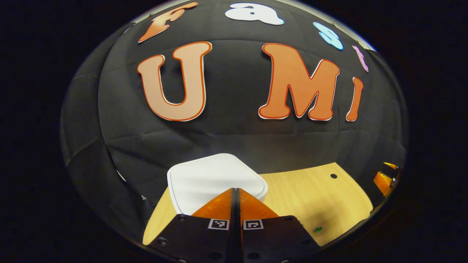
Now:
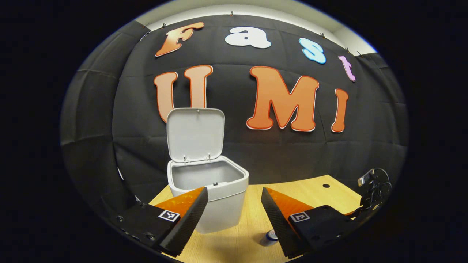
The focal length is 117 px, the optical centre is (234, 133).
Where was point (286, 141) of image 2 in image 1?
[300, 131]
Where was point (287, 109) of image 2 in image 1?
[307, 95]
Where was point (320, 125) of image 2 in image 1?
[336, 114]
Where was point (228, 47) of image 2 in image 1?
[230, 21]
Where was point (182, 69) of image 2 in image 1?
[170, 50]
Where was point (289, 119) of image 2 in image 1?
[307, 107]
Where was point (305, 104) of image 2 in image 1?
[325, 91]
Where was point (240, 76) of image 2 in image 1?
[249, 53]
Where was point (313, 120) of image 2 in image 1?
[331, 109]
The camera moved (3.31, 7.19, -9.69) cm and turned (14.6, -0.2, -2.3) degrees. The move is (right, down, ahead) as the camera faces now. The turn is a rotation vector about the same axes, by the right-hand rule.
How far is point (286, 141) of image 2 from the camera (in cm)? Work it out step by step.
In image 1: (300, 131)
Lens distortion: too large to triangulate
Estimated depth ~ 53.2 cm
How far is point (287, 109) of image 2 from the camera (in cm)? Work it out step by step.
In image 1: (307, 95)
Lens distortion: too large to triangulate
Estimated depth ~ 48.2 cm
